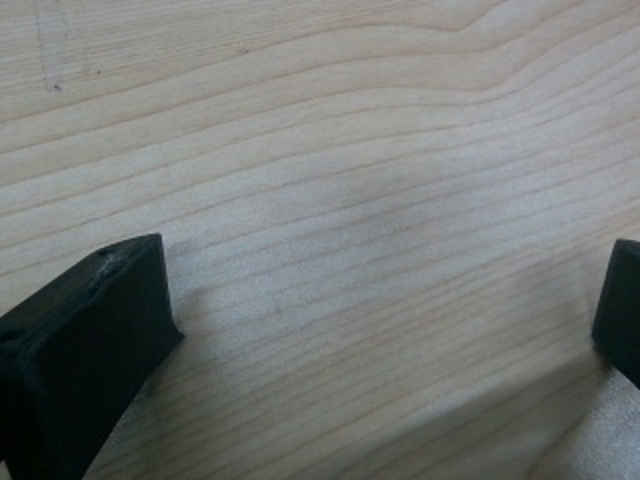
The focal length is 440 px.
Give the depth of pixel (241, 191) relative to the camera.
4.4in.
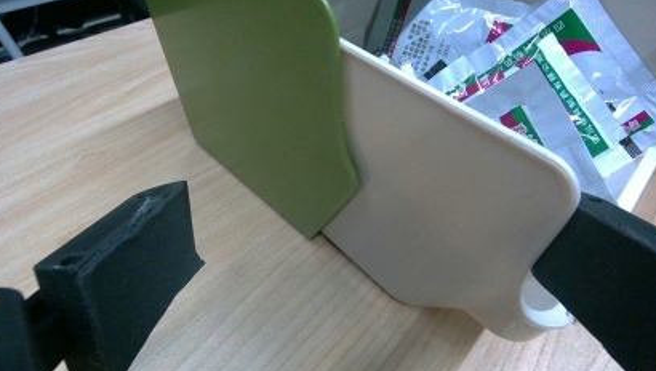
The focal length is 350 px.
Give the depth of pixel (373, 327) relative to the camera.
6.3in.
